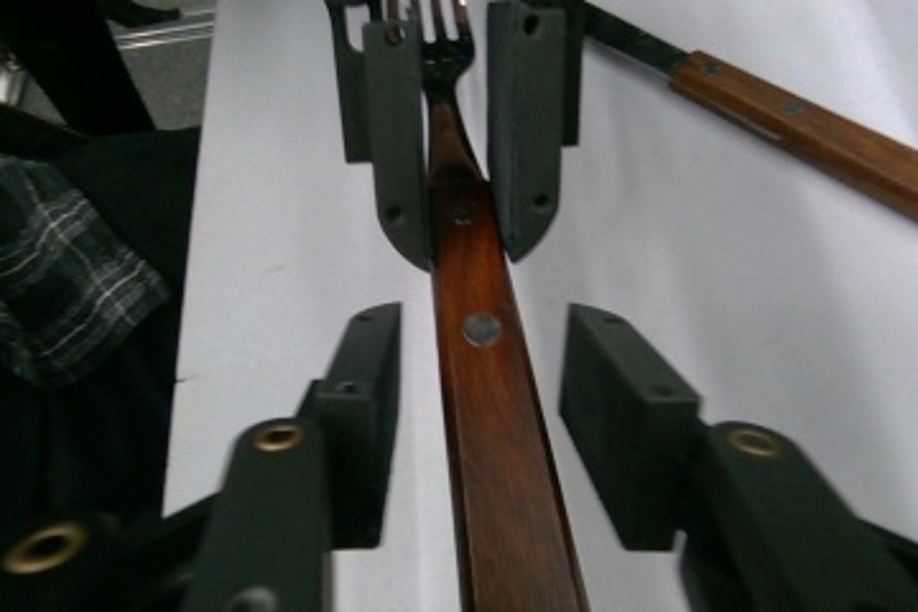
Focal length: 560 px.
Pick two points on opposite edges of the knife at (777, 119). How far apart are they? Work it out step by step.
Physical span ≈ 1.6 cm
Edge pixels: (768, 139), (791, 93)
Span in the image = √((791 − 768)² + (139 − 93)²) = 51 px
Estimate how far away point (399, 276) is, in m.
0.176
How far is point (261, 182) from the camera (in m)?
0.197
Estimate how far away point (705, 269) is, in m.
0.166
